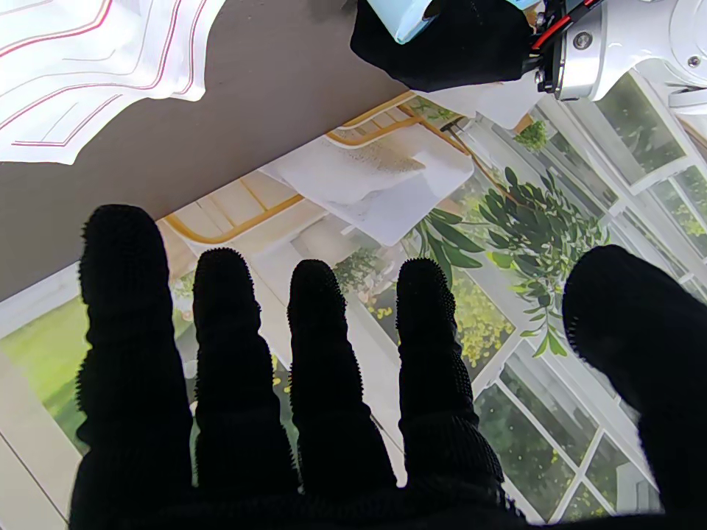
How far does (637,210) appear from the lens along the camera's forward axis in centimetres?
92.4

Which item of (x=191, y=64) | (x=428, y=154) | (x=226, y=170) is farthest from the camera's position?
(x=428, y=154)

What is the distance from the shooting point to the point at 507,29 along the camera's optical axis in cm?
29.3

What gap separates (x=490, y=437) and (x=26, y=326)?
56.7 centimetres

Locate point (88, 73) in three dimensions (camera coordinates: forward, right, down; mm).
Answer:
(196, -138, -99)

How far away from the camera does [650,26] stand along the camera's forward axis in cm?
27.0

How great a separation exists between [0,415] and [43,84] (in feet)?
1.201

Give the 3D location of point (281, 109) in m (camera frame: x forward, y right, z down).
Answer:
(0.443, -0.081, -0.175)

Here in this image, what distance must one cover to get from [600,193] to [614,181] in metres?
0.082

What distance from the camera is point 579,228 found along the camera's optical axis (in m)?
0.792

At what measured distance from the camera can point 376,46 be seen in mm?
311

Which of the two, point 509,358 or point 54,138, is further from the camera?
point 509,358

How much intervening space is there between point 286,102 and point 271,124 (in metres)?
0.039

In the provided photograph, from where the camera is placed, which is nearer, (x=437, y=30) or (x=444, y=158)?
(x=437, y=30)

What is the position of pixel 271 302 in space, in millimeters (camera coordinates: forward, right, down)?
(501, -104, 48)

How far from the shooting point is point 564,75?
0.970 ft

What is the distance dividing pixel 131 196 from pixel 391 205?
375 millimetres

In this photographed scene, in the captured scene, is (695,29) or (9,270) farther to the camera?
(9,270)

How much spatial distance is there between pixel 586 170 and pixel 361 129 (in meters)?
0.521

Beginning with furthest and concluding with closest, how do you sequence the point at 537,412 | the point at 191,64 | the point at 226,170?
the point at 537,412 → the point at 226,170 → the point at 191,64

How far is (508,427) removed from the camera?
55.6 centimetres

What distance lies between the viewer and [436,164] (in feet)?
2.325

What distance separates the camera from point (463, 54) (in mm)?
301
